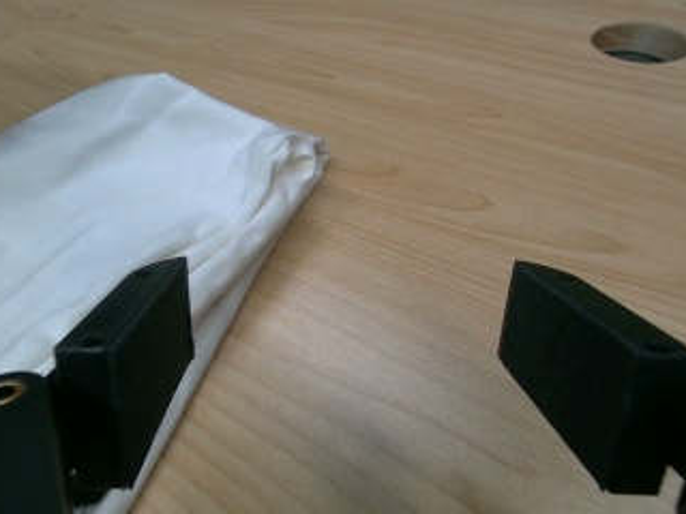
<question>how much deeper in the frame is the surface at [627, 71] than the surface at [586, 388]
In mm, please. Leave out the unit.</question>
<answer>179</answer>
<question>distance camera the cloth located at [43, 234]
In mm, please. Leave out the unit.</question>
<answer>169</answer>
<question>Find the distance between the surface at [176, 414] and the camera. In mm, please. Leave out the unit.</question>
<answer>138</answer>
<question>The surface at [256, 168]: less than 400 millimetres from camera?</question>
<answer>Yes.</answer>
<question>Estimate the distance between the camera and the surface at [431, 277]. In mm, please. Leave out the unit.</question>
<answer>173</answer>
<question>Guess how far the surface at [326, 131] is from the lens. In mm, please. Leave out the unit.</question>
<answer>236</answer>
